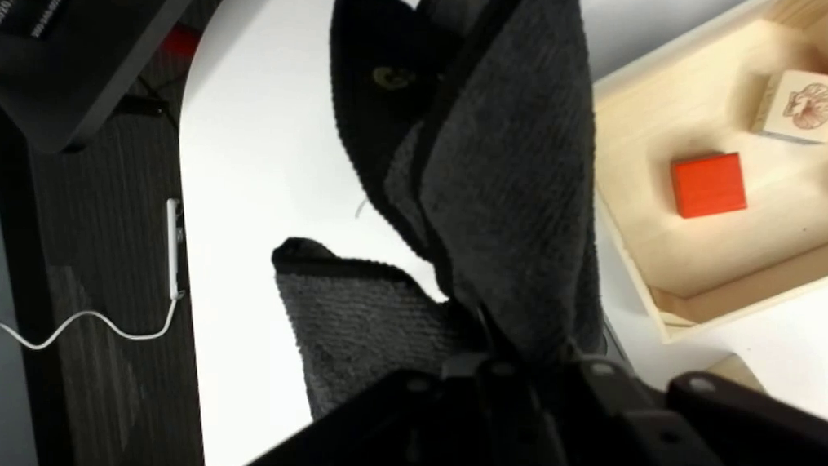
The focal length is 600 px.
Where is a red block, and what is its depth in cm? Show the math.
Position in the image: (710, 184)
Edge pixels: (703, 157), (712, 214)
Size in pixels = sqrt((712 - 703)**2 + (214 - 157)**2) = 58 px
Real size ~ 3.0 cm
Depth = focal length * real size / size in pixels = 600 * 3.0 / 58 = 31.0 cm
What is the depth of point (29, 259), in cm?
152.1
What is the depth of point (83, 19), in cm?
34.5
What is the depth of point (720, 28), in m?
0.296
